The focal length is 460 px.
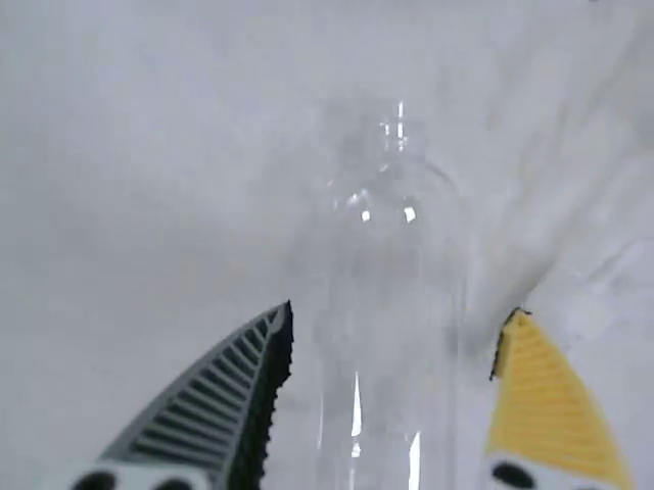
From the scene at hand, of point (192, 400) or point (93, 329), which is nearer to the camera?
point (192, 400)

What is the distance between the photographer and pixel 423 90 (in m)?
0.143

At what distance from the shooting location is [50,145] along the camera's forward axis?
0.153 m

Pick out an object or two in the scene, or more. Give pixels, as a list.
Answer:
- clear plastic bottle (382,296)

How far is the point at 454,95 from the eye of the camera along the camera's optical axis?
142mm

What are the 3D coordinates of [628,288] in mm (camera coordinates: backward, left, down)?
(-151, -98, 14)

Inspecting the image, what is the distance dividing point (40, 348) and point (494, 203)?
0.167m

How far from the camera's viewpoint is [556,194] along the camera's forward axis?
0.481 ft

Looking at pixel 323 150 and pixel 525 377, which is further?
pixel 323 150

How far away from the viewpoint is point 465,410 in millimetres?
161

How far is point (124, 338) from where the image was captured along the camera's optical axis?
164 mm

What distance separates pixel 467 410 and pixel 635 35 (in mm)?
130

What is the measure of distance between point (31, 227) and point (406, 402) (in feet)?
0.470

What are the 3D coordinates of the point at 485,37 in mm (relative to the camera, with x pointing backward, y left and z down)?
(-140, -48, -63)

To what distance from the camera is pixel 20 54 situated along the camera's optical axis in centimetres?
15.0

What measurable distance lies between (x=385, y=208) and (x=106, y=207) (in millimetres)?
93

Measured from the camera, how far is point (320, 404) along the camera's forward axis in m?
0.164

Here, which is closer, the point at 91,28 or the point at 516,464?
the point at 516,464
